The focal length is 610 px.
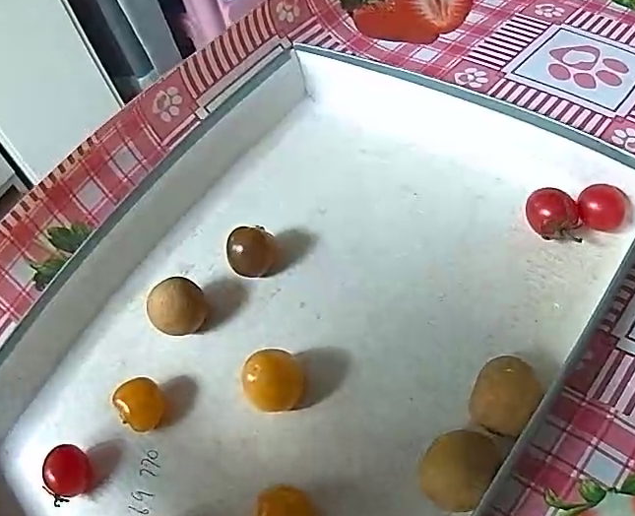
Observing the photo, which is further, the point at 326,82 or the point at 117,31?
the point at 117,31

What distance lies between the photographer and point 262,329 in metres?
0.253

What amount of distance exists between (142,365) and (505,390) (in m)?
0.158

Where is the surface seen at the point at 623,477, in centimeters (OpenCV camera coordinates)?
(10.5, 7.5, 18.0)

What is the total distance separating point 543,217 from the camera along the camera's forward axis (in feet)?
0.771

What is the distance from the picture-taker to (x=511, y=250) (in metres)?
0.245

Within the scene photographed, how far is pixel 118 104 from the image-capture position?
51.99 inches

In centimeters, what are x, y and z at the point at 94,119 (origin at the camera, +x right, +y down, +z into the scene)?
(-51.9, -32.6, 130.6)

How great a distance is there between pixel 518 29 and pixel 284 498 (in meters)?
0.308

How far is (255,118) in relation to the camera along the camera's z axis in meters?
0.323

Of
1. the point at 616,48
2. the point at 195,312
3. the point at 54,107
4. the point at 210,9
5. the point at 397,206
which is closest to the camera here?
the point at 195,312

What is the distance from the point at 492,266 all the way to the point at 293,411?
0.327 feet

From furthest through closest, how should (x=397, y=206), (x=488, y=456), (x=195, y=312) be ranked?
(x=397, y=206)
(x=195, y=312)
(x=488, y=456)

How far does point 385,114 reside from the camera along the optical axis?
306 millimetres

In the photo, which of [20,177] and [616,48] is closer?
[616,48]

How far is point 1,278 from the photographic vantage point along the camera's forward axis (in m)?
0.284

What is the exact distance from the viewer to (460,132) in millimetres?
280

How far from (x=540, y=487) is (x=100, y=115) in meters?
1.330

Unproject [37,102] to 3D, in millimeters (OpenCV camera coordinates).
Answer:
(-619, -352, 1199)

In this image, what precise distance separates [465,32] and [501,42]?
0.086ft

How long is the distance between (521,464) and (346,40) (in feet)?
0.905

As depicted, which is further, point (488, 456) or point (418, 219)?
point (418, 219)

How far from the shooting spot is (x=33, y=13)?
42.52 inches
